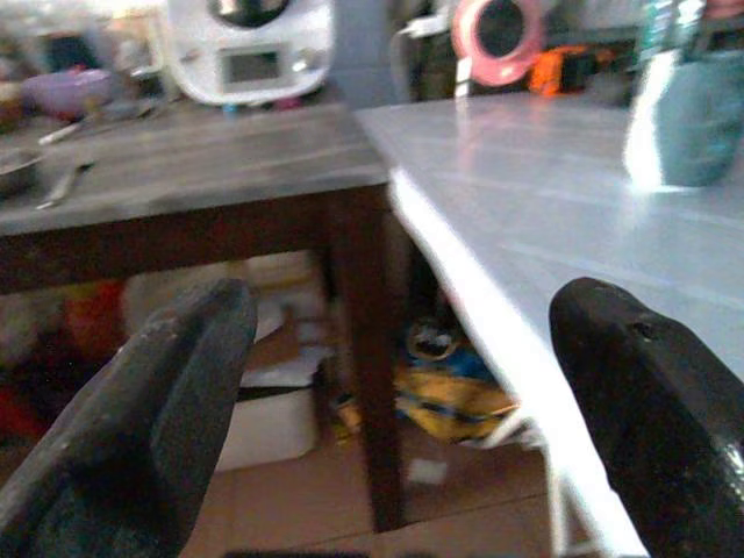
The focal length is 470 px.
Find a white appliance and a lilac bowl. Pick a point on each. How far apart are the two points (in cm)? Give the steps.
White appliance: at (234, 51), depth: about 79.1 cm
Lilac bowl: at (61, 93), depth: about 82.2 cm
Offset in the image plane: about 32.2 cm
Depth offset = 82.2 - 79.1 = 3.1 cm
Distance = sqrt(offset in the image plane^2 + depth offset^2) = sqrt(32.2^2 + 3.1^2) = 32.3 cm
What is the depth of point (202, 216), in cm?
48.8
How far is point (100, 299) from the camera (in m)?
1.026
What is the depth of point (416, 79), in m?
1.020
